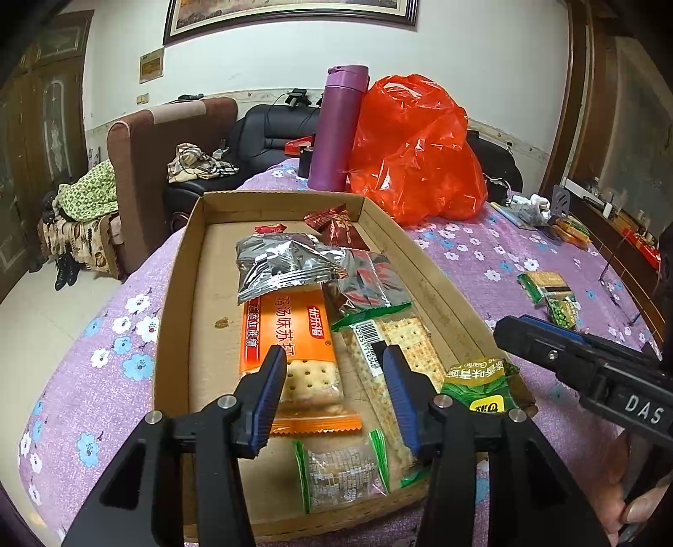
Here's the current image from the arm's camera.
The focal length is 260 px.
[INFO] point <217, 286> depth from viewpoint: 0.202 metres.
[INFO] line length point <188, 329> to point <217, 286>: 0.050 metres.
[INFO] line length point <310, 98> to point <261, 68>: 0.452 metres.
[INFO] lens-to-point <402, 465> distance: 0.111 metres.
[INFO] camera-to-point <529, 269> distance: 0.311 metres.
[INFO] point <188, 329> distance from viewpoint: 0.162 metres.
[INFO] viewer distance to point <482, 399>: 0.107 metres.
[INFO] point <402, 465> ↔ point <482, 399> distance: 0.055 metres.
